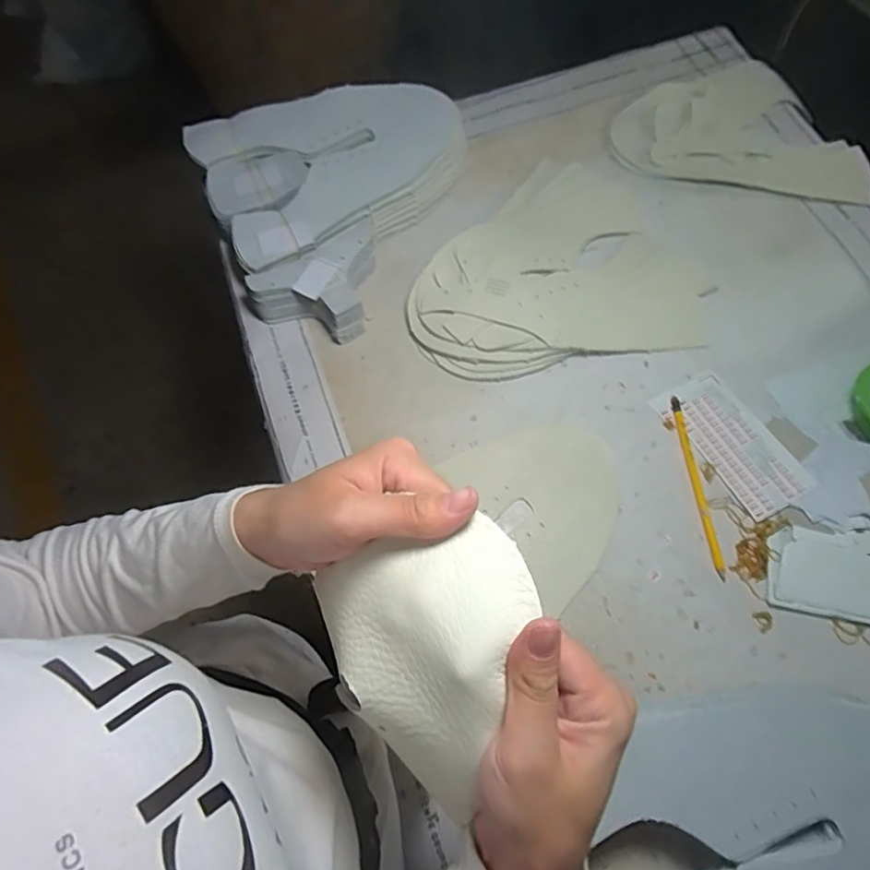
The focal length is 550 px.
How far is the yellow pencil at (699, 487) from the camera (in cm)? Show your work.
Edges: (672, 395), (723, 580)
Physical span across the view ≈ 18.0 cm
Span in pixels = √((723 - 672)² + (580 - 395)²) = 192 px
Depth = focal length · physical span / span in pixels = 550 · 18.0 / 192 = 51.6 cm
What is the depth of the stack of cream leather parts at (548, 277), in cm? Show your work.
Edges: (411, 286), (713, 286)
Physical span across the view ≈ 32.0 cm
Span in pixels = 713 - 411 = 302 px
Depth = focal length · physical span / span in pixels = 550 · 32.0 / 302 = 58.3 cm
